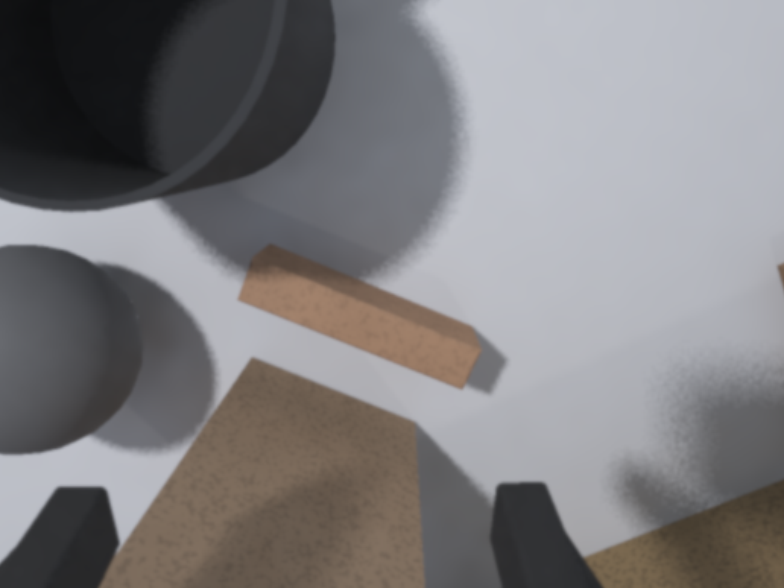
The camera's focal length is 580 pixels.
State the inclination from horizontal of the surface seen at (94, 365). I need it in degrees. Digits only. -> 63
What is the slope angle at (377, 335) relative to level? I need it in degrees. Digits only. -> 0
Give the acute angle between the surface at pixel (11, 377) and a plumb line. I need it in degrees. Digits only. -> 67
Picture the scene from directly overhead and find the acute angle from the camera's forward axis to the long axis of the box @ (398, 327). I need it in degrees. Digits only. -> 70
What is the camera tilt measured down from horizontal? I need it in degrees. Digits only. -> 76
